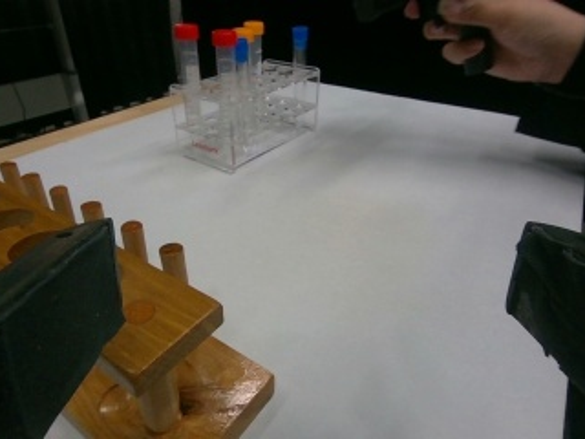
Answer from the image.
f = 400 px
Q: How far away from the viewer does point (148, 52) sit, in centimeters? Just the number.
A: 241.8
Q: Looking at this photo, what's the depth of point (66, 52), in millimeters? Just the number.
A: 1612
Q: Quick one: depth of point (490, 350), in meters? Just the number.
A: 0.218
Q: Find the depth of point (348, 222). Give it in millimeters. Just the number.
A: 323
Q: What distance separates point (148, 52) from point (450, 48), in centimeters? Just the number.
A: 245.6
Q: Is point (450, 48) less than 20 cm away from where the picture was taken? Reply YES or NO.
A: NO.
